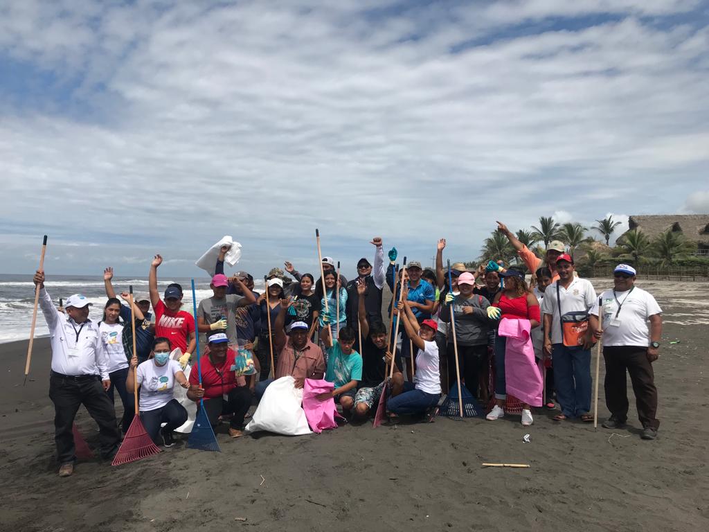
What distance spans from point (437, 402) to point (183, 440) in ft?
9.40

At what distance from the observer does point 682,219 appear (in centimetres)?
3919

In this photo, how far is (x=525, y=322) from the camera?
18.0 ft

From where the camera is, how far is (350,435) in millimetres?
5254

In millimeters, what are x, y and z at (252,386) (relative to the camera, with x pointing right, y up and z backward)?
(-1177, -1393, -5637)

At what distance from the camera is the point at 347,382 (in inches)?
226

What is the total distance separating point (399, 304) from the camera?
5.78m

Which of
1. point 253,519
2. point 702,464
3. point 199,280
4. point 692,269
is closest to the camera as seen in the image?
point 253,519

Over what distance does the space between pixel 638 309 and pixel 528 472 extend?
2.11 meters

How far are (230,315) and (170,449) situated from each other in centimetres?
162

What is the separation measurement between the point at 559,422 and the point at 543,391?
697mm

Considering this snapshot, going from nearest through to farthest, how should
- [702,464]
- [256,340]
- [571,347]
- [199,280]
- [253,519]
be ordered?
1. [253,519]
2. [702,464]
3. [571,347]
4. [256,340]
5. [199,280]

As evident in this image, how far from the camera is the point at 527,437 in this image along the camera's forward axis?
502cm

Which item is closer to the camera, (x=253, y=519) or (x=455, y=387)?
(x=253, y=519)

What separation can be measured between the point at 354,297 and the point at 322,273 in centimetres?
51

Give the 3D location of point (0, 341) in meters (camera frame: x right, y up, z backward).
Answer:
(-9.64, -2.05, -13.31)

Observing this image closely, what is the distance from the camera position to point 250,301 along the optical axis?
612 centimetres

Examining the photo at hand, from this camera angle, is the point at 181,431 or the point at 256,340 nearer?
the point at 181,431

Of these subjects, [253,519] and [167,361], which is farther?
[167,361]

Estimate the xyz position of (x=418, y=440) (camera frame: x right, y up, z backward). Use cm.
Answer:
(66, -179, -504)

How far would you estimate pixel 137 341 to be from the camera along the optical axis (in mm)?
5535

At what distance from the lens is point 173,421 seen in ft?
16.9

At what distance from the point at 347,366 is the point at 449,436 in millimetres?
1372
